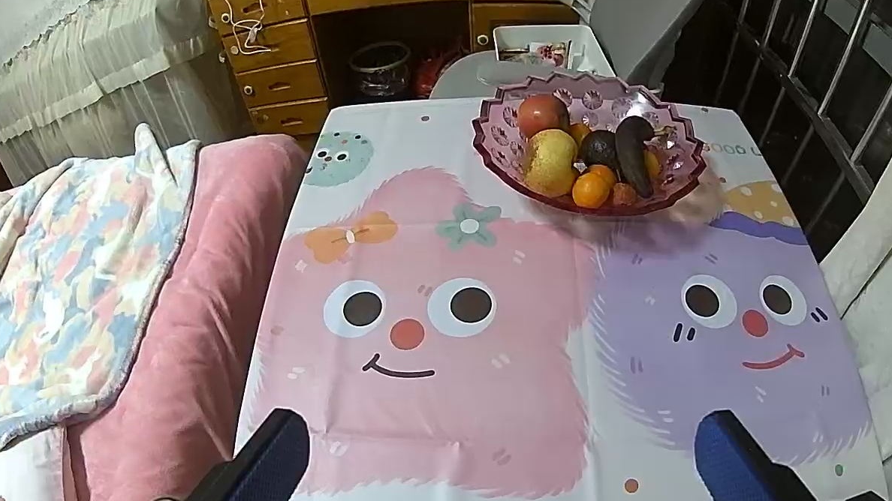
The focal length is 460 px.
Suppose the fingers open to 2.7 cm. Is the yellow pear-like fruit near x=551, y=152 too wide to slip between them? Yes.
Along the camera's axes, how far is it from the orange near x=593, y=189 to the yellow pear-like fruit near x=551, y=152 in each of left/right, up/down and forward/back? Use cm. 4.5 cm to the left, then 3.8 cm up, then 0.5 cm back.
